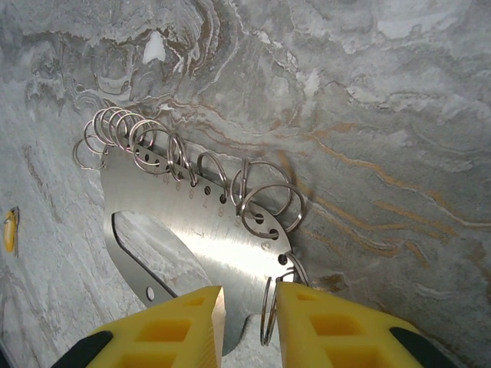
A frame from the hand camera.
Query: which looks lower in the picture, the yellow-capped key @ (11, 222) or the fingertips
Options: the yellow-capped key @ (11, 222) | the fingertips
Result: the fingertips
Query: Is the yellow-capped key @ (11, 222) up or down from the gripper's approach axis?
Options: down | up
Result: down
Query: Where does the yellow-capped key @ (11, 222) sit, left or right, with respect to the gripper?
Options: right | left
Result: left
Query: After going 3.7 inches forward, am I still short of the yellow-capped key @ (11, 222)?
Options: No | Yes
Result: Yes
